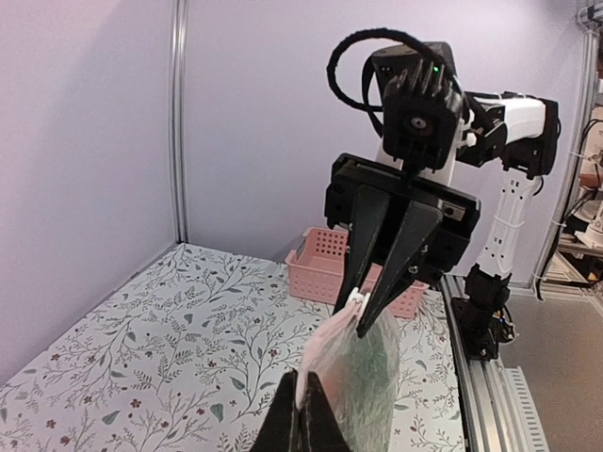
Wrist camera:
**Question:** For the spot at pixel 481,248 and the spot at pixel 94,381, how much farther from the camera is the first? Answer in cm. Reply in plain English.
**Answer:** Roughly 34.8 centimeters.

**Question:** Compute the depth of the spot at pixel 258,318 in camera coordinates. Answer in cm. Reply in plain English.
**Answer:** Approximately 59.9 centimeters.

**Question:** distance camera the spot at pixel 332,249
Answer in cm. Reply in plain English.
**Answer:** 82.3 centimeters, roughly.

**Question:** Check which of the spot at pixel 488,22 and the spot at pixel 62,37 is farther from the camera. Reply in plain English.
**Answer:** The farther one is the spot at pixel 488,22.

**Question:** Tell me how far it is between the spot at pixel 344,59 and the spot at pixel 94,381. Answer in cm. Reply in plain English.
**Answer:** ~80.0 centimeters

